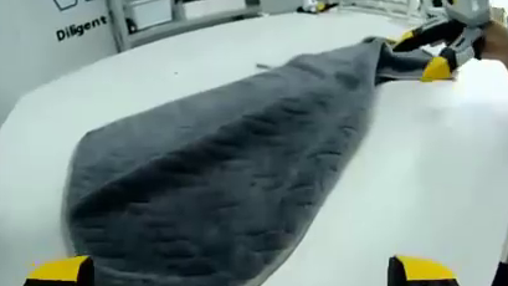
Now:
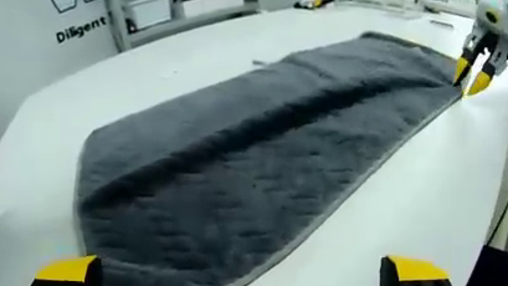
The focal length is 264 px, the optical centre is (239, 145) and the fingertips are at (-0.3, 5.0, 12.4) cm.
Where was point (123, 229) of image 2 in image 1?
[117, 237]
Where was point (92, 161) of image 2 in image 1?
[84, 165]
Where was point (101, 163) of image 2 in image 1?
[92, 169]
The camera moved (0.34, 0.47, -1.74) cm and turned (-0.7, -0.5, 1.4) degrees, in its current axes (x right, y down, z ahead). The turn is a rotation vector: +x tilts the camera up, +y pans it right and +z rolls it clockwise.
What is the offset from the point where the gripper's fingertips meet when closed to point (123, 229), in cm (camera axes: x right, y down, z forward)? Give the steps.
In image 1: (117, 237)
Lens distortion: too large to triangulate
Depth by eye: about 19.6 cm
Right of the camera: about -9.6 cm
Down from the camera: about 6.9 cm
From the fingertips = (right, down, depth) - fingertips = (-9.6, 6.9, 19.6) - (-0.3, 5.0, 12.4) = (-9.3, 1.9, 7.2) cm
Between the fingers? no
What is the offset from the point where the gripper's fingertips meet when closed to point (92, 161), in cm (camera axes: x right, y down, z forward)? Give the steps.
In image 1: (84, 165)
Lens distortion: too large to triangulate
Depth by eye: about 29.3 cm
Right of the camera: about -18.3 cm
Down from the camera: about 1.9 cm
From the fingertips = (right, down, depth) - fingertips = (-18.3, 1.9, 29.3) - (-0.3, 5.0, 12.4) = (-18.0, -3.1, 16.9) cm
Between the fingers? no
